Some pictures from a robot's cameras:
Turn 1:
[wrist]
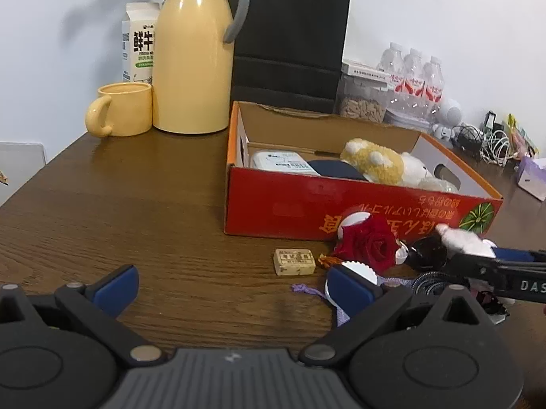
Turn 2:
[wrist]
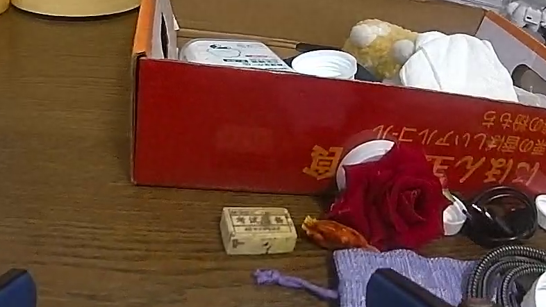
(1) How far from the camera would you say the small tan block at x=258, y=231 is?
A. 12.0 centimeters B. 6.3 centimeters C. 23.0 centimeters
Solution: C
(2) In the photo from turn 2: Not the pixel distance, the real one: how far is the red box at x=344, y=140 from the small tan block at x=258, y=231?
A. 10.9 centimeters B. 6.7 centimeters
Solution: B
